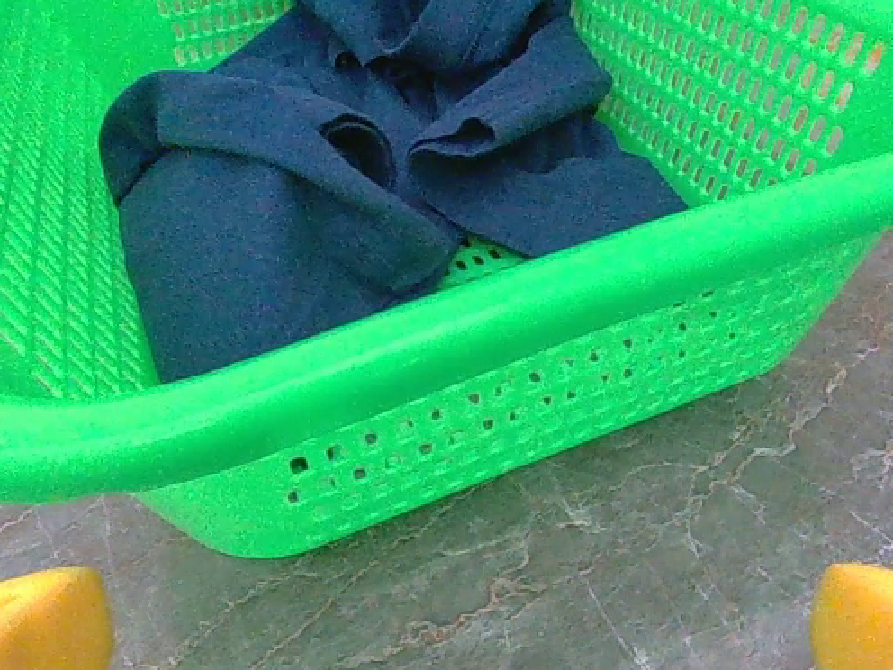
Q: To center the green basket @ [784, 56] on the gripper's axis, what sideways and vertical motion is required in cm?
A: right by 9.8, then up by 5.6
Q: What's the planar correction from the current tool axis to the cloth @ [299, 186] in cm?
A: left by 4.6, then up by 2.2
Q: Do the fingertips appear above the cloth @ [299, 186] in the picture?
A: no
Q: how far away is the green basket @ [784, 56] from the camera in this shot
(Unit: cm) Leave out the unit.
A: 21.1
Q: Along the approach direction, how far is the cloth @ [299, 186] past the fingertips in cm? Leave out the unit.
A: 13.3
